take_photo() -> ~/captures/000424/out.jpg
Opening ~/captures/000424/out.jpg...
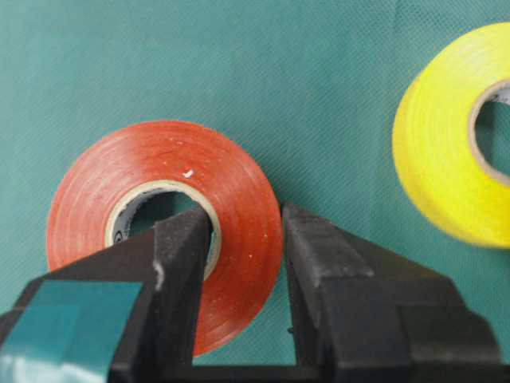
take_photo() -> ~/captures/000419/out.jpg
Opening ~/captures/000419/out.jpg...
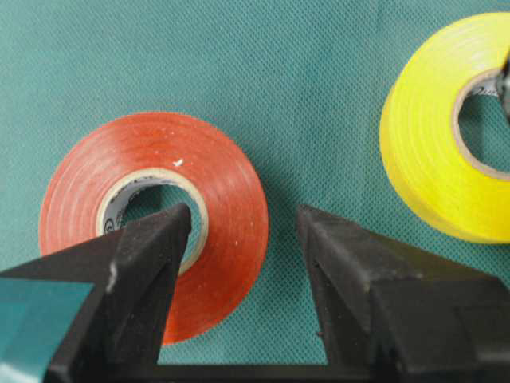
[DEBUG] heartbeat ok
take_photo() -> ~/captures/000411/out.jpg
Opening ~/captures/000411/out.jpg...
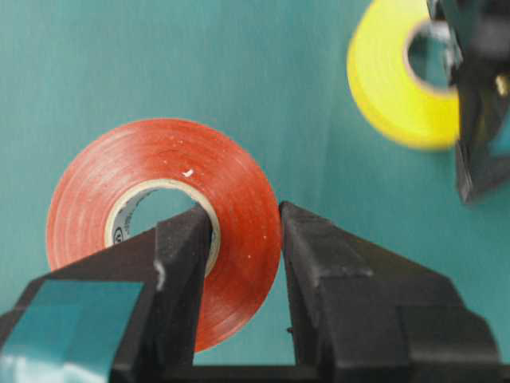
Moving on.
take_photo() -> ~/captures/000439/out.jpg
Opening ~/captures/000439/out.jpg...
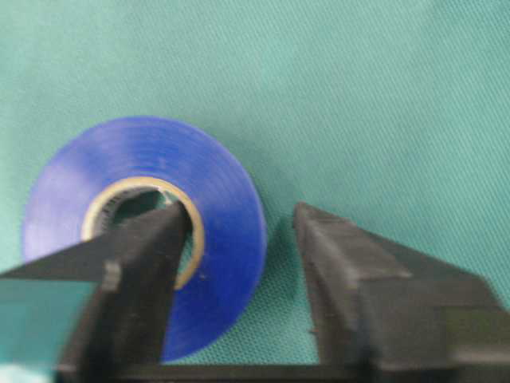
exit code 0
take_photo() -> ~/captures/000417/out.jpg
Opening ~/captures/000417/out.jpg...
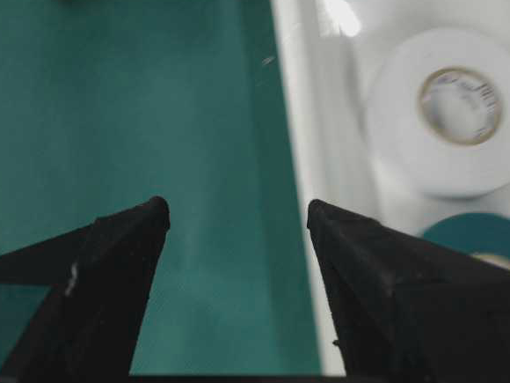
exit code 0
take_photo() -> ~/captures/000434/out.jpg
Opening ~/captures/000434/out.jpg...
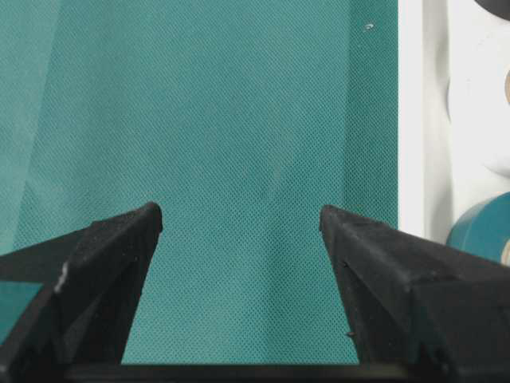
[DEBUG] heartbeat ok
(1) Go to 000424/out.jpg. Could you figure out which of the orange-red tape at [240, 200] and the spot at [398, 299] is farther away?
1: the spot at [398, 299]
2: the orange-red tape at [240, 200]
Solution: 2: the orange-red tape at [240, 200]
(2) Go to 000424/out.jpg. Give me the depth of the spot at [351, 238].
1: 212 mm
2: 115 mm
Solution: 2: 115 mm
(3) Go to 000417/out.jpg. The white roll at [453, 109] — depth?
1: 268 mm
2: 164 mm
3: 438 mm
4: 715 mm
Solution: 1: 268 mm
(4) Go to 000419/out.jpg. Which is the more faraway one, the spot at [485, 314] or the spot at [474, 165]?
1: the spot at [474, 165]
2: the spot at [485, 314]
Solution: 1: the spot at [474, 165]
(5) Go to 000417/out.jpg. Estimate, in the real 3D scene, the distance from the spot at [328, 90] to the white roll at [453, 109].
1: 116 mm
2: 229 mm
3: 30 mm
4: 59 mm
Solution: 4: 59 mm
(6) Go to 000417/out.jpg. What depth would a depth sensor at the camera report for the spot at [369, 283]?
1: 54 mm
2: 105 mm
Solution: 2: 105 mm
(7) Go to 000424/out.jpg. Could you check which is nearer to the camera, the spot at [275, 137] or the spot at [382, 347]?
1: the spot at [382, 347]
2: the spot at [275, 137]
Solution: 1: the spot at [382, 347]
